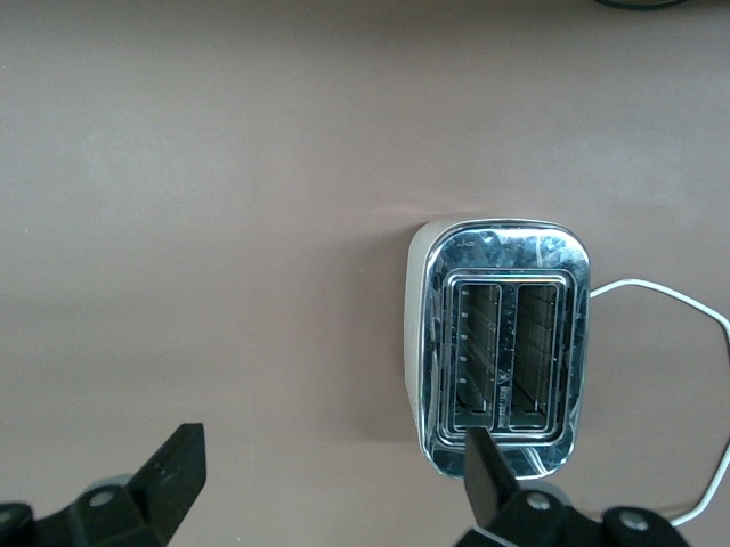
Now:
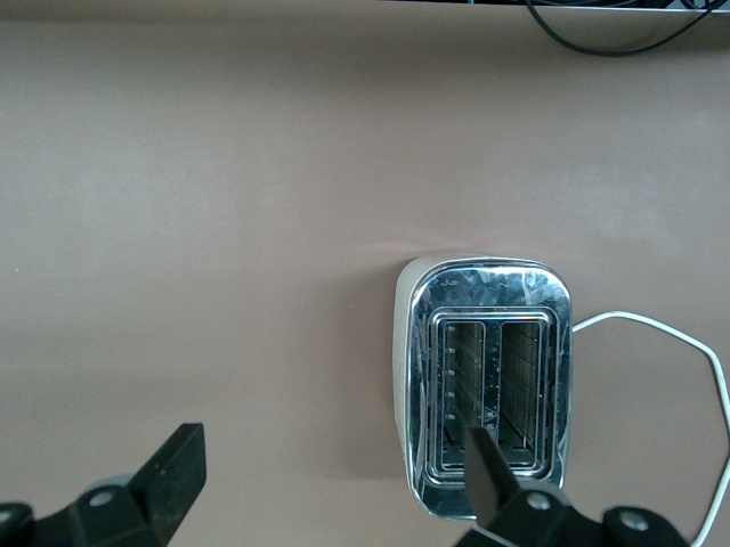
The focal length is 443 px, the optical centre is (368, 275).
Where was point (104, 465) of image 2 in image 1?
[118, 424]
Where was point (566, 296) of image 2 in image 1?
[584, 259]
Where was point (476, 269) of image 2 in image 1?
[493, 230]
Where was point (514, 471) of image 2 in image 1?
[526, 434]
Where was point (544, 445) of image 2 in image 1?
[557, 408]
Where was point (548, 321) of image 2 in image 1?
[565, 285]
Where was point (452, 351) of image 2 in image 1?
[464, 315]
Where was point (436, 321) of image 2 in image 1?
[451, 283]
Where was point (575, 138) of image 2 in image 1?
[597, 99]
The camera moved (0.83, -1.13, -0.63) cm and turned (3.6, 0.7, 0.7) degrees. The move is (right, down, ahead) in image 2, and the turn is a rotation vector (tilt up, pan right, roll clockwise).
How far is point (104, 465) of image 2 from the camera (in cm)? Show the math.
Match in image 1: (118, 424)
Lens distortion: small
Corrected for the turn = (118, 424) rotated by (-3.6, -0.7, -0.7) degrees = (107, 460)
Shift in y = 460 - 465 = -5 px, too small to triangulate
Depth by eye ≈ 58.8 cm
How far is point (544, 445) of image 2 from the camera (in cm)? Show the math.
Match in image 1: (557, 408)
Lens distortion: small
Corrected for the turn = (557, 408) rotated by (-3.6, -0.7, -0.7) degrees = (556, 436)
Shift in x = 556 - 544 = 12 px
Pixels from centre = 556 - 368 = 188 px
Depth = (focal length × move right - pixels from centre × move ahead) / shift = (443 × 0.83 - 188 × (-0.63)) / 12 = (367.69 - (-118.44)) / 12 = 486.13 / 12 = 40.5 cm
